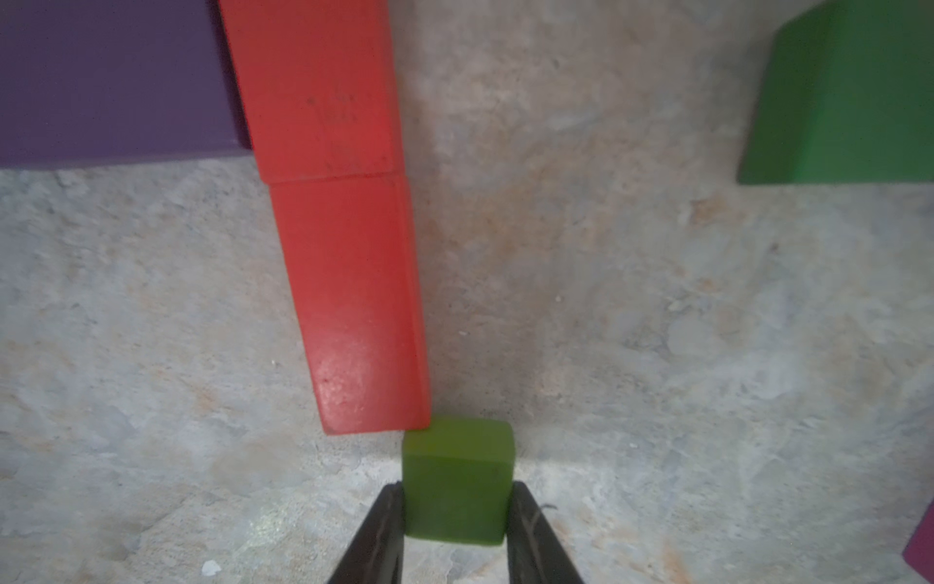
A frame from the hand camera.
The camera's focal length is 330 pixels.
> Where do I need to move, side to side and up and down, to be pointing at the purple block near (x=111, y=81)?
Left: 6.9 centimetres and up: 9.6 centimetres
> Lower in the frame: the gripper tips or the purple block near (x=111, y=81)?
The gripper tips
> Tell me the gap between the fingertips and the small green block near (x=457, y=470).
1.4 centimetres
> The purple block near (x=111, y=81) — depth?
6.5 centimetres
